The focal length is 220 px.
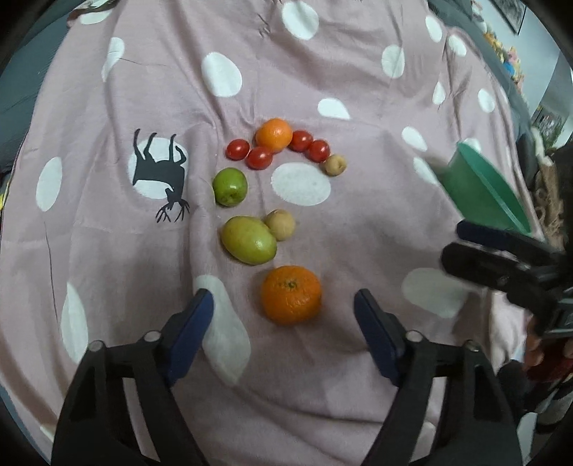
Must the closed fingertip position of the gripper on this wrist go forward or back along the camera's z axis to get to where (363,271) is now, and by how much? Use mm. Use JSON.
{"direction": "forward", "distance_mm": 54}

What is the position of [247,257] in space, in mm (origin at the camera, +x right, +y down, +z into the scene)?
(-29, 17, 161)

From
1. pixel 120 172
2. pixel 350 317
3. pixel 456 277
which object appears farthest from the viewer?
pixel 120 172

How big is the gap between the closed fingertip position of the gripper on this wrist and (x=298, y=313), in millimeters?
17

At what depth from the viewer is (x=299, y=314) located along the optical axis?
5.18 inches

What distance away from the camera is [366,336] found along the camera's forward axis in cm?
9.2

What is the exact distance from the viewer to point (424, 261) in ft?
0.656

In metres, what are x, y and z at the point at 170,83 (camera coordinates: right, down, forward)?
(-0.139, -0.181, 0.189)

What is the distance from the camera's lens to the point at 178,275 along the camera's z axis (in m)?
0.155

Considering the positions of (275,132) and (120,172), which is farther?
(275,132)

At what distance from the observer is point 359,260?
19.1cm

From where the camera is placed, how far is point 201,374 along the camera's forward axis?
0.113 meters

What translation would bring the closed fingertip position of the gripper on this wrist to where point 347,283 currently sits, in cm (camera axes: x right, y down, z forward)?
(5.0, 0.5, 4.2)

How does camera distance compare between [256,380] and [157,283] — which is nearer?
[256,380]

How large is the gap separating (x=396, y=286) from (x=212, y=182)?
7.58 inches

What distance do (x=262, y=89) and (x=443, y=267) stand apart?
0.301m

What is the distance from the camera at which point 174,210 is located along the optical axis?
0.630 ft

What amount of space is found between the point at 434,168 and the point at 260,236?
0.358 m

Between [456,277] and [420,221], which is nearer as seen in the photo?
[456,277]

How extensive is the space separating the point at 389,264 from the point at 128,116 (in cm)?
31.2

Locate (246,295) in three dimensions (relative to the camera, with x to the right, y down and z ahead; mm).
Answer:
(-29, 44, 154)

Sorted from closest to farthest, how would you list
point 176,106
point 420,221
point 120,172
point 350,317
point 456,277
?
1. point 456,277
2. point 350,317
3. point 120,172
4. point 176,106
5. point 420,221

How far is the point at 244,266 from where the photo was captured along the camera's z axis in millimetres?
169

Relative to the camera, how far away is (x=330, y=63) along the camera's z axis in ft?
0.891

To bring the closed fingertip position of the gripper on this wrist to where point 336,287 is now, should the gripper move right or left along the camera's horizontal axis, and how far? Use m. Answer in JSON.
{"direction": "right", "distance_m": 0.040}

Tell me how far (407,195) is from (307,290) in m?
0.204

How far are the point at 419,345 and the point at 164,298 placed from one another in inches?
6.30
